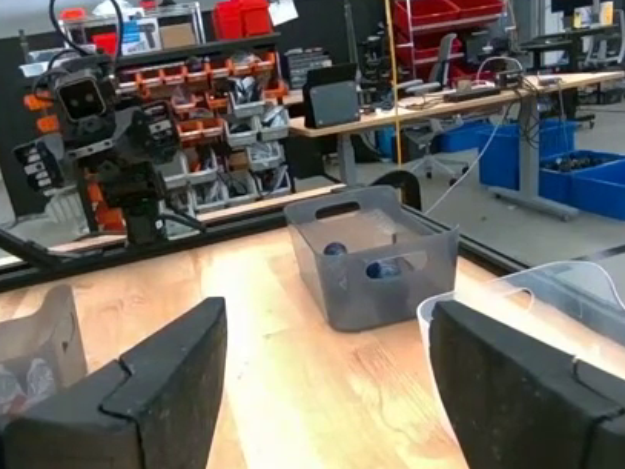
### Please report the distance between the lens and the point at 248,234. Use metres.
about 0.79m

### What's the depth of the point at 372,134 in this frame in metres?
about 3.64m

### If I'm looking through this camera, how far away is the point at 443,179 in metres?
about 3.62m

